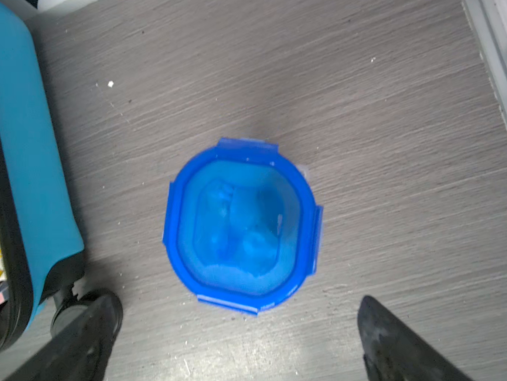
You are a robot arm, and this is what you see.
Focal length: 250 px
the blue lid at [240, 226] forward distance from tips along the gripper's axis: 4.5cm
